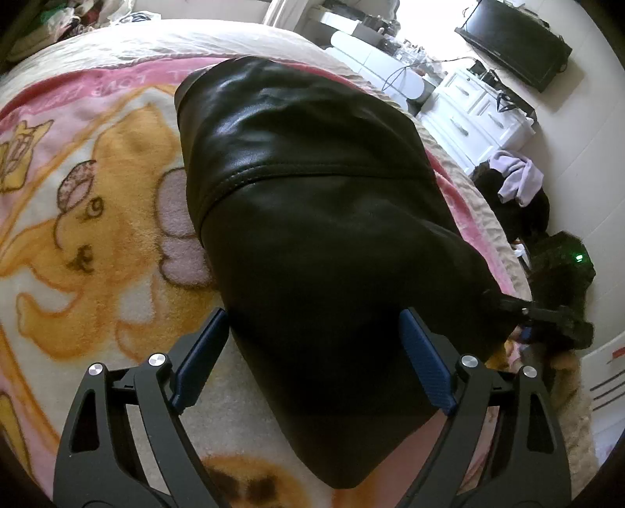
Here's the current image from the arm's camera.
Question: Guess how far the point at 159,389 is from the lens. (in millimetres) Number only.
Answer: 55

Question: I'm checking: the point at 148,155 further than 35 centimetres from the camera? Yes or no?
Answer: No

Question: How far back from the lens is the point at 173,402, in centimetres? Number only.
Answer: 5.5

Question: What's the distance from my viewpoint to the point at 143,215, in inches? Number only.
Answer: 6.7

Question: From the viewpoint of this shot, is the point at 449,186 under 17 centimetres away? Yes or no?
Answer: No

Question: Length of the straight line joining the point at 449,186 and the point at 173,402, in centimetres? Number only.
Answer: 48.1

